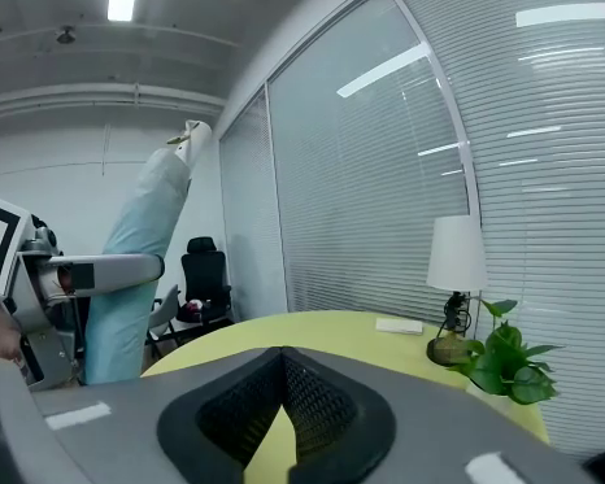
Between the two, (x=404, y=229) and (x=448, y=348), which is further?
(x=404, y=229)

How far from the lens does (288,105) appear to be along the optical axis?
46.78 inches

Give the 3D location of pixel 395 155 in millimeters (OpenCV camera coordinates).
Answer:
(391, -361, 752)

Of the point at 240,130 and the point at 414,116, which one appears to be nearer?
the point at 414,116

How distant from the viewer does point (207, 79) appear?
205.8cm

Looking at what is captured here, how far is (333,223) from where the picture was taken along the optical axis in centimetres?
103.3

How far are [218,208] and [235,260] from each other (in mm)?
685

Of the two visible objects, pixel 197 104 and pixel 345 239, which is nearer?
pixel 345 239

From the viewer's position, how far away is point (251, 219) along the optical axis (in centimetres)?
168.2

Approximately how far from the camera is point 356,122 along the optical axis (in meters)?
0.860

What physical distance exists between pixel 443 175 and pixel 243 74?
2.078 metres

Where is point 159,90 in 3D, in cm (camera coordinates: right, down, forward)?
(-142.7, -158.0, 140.4)

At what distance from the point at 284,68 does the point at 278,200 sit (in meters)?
1.014

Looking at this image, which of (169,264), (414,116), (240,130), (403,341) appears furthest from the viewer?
(169,264)

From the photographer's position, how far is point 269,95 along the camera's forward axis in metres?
1.335

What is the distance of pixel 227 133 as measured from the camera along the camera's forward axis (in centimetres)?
194.6

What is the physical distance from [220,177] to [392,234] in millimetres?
2087

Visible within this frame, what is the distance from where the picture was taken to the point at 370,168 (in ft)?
2.769

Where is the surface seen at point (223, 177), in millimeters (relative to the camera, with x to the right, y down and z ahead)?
(-896, -756, 2092)

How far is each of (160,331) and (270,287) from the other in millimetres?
989

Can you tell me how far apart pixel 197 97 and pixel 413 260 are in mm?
2505

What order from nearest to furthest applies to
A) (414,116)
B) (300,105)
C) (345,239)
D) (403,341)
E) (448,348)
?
(448,348)
(403,341)
(414,116)
(345,239)
(300,105)

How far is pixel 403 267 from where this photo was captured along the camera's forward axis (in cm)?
77.8
